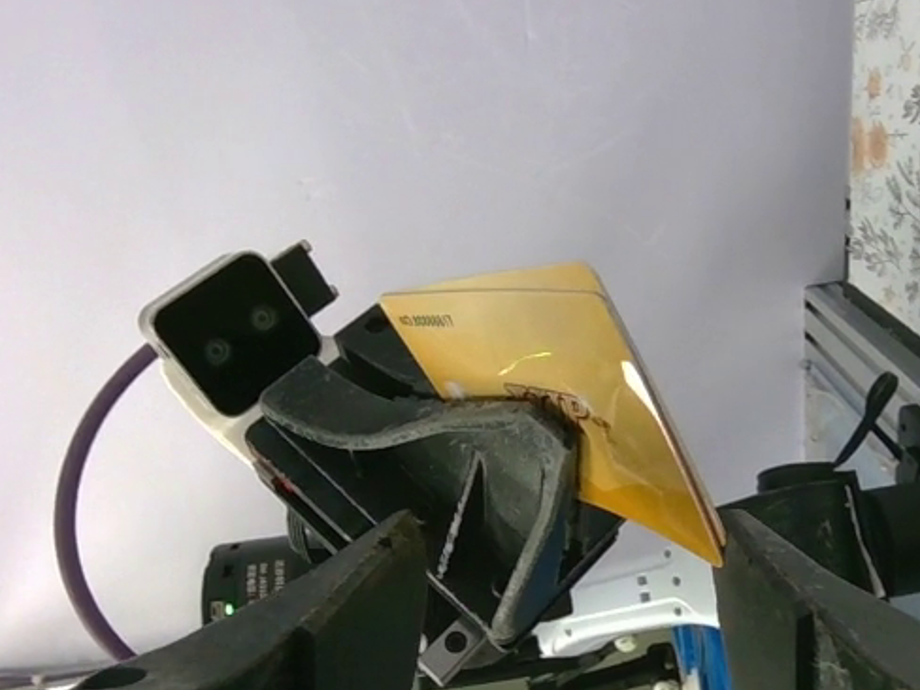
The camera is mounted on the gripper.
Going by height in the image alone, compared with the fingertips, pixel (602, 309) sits higher.
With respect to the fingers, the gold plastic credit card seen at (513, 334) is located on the left.
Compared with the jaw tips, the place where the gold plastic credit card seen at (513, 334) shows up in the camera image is higher.
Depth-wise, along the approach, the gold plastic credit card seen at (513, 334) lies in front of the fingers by 2.8 cm.
